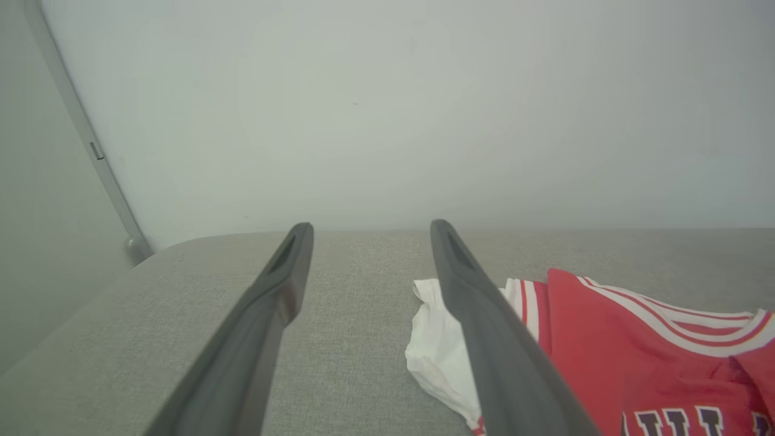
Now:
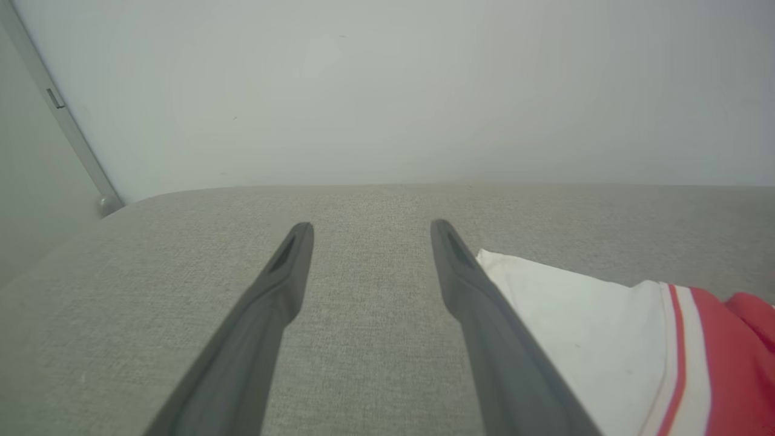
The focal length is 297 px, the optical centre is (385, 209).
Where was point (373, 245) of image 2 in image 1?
[382, 288]
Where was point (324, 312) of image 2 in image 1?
[345, 345]
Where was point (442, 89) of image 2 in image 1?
[438, 146]
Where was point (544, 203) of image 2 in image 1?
[525, 248]
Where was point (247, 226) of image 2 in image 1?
hidden
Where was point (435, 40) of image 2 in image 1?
[431, 107]
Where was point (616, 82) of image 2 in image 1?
[589, 137]
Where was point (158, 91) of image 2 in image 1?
[190, 148]
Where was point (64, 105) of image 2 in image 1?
[103, 157]
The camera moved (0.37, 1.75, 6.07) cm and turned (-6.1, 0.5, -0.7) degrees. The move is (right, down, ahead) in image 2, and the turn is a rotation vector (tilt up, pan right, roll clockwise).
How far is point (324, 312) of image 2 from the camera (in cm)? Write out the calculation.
Same point in image 1: (345, 345)
Lens distortion: small
With the camera's turn undone = (345, 345) rotated by (6.1, -0.5, 0.7) degrees = (343, 308)
Parallax in x = 343 - 324 = 19 px
Pixels from centre = 343 - 385 = -42 px
Depth = (focal length * move right - pixels from centre * move ahead) / parallax = (297 * 0.37 - (-42) * 6.07) / 19 = (109.89 - (-254.94)) / 19 = 364.83 / 19 = 19.2 cm
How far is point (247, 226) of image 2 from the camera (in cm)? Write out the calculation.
Same point in image 1: hidden, so can't triangulate
Estimated depth ~ 29.6 cm
